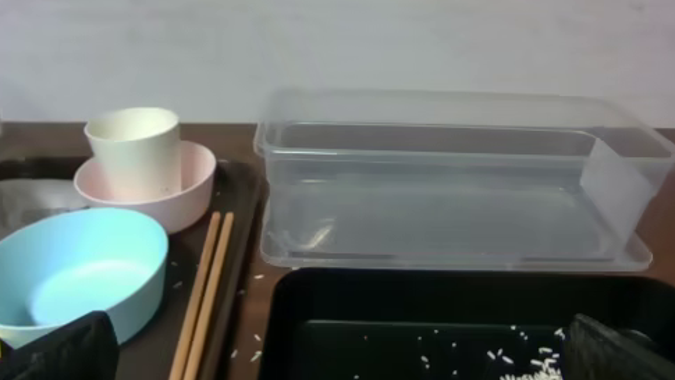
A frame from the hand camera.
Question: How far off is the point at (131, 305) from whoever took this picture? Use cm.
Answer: Estimated at 28 cm.

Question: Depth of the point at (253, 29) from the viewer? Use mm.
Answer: Depth: 558 mm.

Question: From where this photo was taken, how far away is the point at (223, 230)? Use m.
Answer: Roughly 0.39 m.

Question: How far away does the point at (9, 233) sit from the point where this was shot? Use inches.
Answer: The point at (9, 233) sits about 15 in away.

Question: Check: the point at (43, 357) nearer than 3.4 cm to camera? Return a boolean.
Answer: False

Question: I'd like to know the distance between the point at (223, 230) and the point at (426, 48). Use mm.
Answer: Close to 355 mm.

